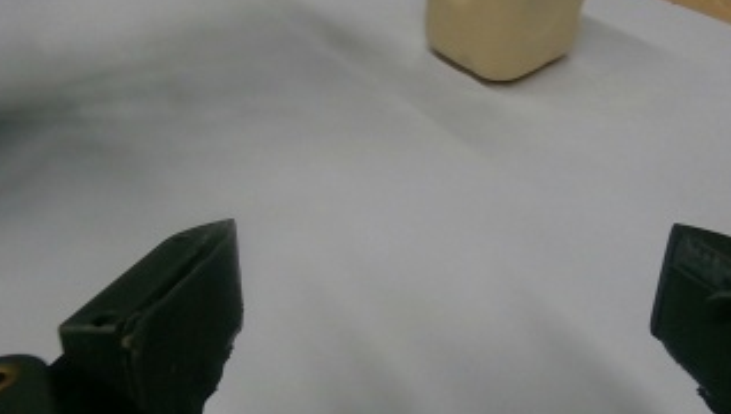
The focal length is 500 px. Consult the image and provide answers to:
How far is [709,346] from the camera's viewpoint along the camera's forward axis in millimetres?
74

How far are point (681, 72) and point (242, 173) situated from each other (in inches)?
11.20

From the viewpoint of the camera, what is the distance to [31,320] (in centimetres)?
22.1

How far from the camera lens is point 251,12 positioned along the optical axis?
40.9cm

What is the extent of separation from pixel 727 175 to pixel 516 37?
0.445 ft

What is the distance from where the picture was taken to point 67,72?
363 mm

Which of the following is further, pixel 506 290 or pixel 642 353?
pixel 506 290

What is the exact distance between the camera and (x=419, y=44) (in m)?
0.36

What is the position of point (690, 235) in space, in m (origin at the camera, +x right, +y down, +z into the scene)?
(0.053, 0.005, 0.077)

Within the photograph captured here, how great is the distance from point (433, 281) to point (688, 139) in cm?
17.6

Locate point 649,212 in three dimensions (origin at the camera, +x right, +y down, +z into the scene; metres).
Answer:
(0.139, 0.003, 0.235)

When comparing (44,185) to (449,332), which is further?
(44,185)

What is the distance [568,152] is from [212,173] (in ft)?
0.64

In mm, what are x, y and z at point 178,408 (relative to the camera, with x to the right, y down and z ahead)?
(-27, 29, 72)

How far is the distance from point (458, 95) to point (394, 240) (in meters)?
0.12

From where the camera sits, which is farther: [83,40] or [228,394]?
[83,40]

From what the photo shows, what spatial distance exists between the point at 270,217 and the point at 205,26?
21.7 centimetres

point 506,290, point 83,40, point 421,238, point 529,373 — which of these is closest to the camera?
point 529,373

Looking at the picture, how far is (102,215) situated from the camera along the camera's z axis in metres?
0.26

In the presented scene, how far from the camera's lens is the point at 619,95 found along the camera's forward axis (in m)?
0.30

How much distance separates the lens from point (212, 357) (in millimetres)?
81

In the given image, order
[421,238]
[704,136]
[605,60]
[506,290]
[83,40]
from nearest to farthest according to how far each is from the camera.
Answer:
[506,290] < [421,238] < [704,136] < [605,60] < [83,40]

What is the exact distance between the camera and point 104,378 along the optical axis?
0.06 metres
